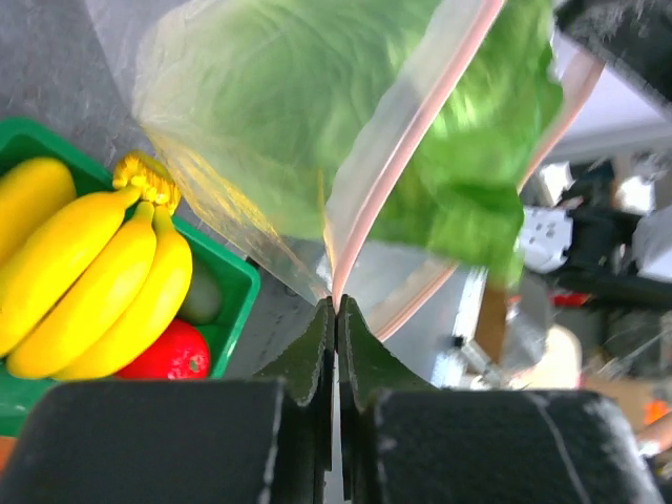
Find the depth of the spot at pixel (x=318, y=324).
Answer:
11.2 cm.
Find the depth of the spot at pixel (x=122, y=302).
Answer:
28.7 cm.
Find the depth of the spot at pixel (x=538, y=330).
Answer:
140.1 cm.
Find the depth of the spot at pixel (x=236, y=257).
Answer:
41.0 cm.
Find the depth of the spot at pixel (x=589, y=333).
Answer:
487.9 cm.
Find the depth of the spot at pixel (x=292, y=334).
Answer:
53.7 cm.
